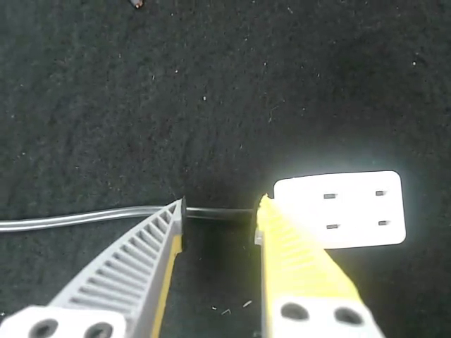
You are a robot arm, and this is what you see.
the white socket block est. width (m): 0.029
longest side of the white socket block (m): 0.042
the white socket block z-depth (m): 0.127
